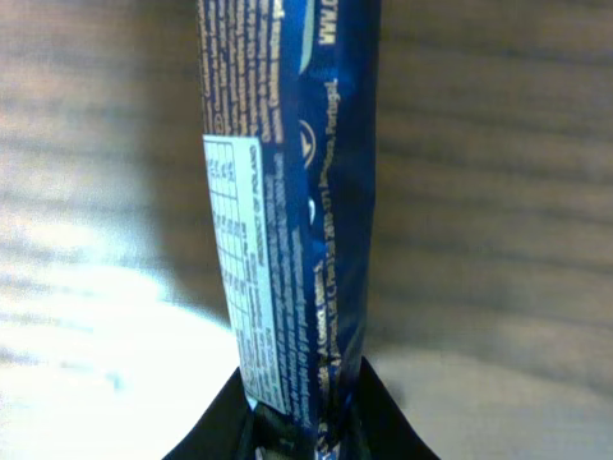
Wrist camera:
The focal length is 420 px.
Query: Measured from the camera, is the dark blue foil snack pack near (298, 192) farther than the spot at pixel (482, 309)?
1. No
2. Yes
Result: 1.
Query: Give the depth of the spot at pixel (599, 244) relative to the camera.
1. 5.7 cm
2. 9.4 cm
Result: 2.
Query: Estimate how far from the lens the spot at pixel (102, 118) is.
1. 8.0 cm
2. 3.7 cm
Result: 1.
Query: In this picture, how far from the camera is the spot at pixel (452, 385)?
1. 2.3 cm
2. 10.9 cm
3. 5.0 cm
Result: 2.
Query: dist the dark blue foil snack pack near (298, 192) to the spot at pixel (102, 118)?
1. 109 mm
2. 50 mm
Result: 2.
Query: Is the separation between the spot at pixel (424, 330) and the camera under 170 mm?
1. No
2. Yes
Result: 2.
